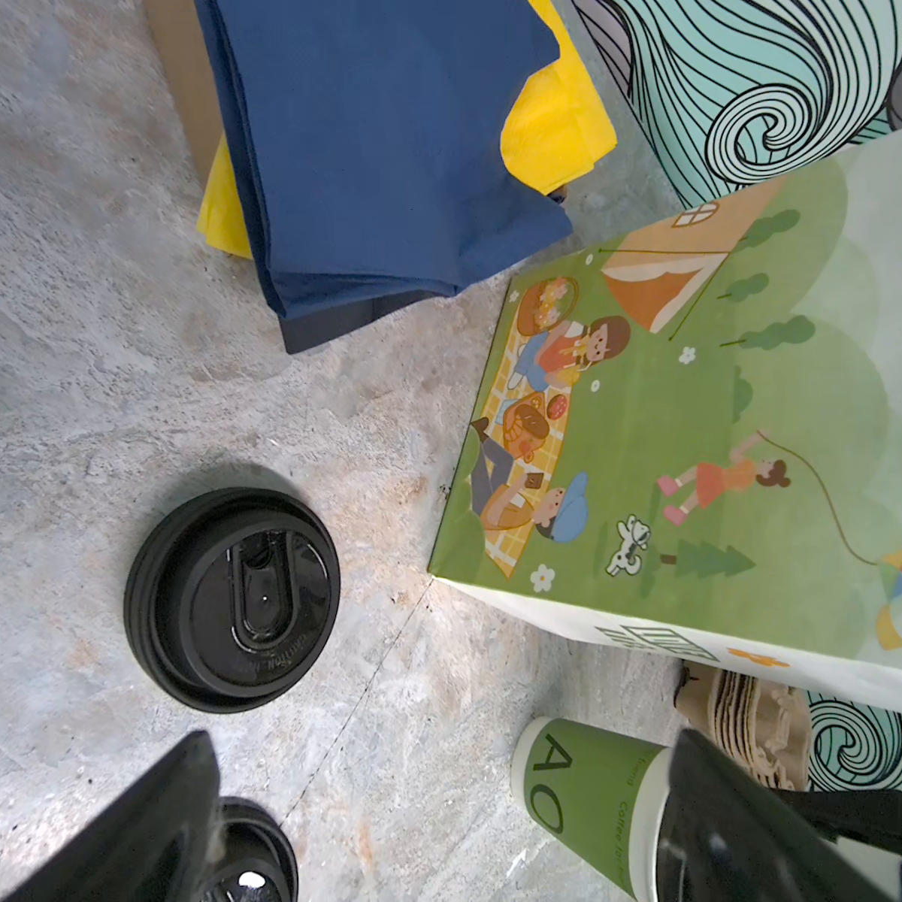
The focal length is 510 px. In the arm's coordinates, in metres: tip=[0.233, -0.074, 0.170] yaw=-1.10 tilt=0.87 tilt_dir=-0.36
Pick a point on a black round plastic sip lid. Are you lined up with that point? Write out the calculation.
Black round plastic sip lid: pixel (233, 590)
Spot straight below the gripper: (205, 627)
Error right in the image ≈ 0.010 m
Error up in the image ≈ 0.012 m
Image right, in the arm's axes = (cos(yaw), sin(yaw)) = (cos(-1.10), sin(-1.10)) = (0.454, -0.891)
Image up, in the arm's axes = (-sin(yaw), cos(yaw)) = (0.891, 0.454)
Move = error right × image right + error up × image up = 0.010 × (0.454, -0.891) + 0.012 × (0.891, 0.454) = (0.015, -0.003) m
Target = tip + move = (0.233, -0.074) + (0.015, -0.003) = (0.248, -0.077) m
Length of the move = √(0.015² + (-0.003)²) = 0.015 m
Lined up (within 0.02 m)? 0.015 < 0.02, so yes
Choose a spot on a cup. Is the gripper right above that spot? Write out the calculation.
Cup: pixel (588, 778)
Spot straight below the gripper: (205, 627)
Error right in the image ≈ 0.217 m
Error up in the image ≈ -0.112 m
Image right, in the arm's axes = (cos(yaw), sin(yaw)) = (cos(-1.10), sin(-1.10)) = (0.454, -0.891)
Image up, in the arm's axes = (-sin(yaw), cos(yaw)) = (0.891, 0.454)
Move = error right × image right + error up × image up = 0.217 × (0.454, -0.891) + (-0.112) × (0.891, 0.454) = (-0.001, -0.244) m
Target = tip + move = (0.233, -0.074) + (-0.001, -0.244) = (0.232, -0.318) m
Length of the move = √((-0.001)² + (-0.244)²) = 0.244 m
Lined up (within 0.02 m)? 0.244 ≥ 0.02, so no
